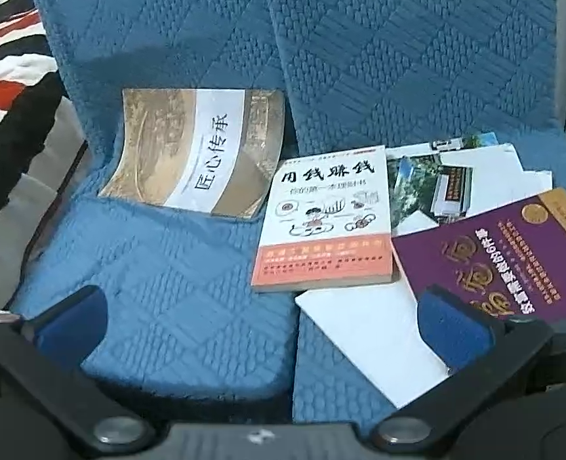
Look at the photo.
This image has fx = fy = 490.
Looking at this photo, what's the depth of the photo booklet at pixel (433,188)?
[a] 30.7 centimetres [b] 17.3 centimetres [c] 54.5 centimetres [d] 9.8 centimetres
c
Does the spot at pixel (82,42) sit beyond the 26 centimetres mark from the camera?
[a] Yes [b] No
a
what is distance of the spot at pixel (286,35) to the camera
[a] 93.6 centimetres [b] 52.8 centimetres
b
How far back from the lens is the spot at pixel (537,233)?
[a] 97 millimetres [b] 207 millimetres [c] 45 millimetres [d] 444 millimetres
d
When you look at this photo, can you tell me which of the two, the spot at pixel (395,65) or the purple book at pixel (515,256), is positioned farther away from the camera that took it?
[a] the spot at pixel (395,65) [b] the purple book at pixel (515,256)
a
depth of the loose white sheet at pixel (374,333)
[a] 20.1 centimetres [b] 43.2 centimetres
b
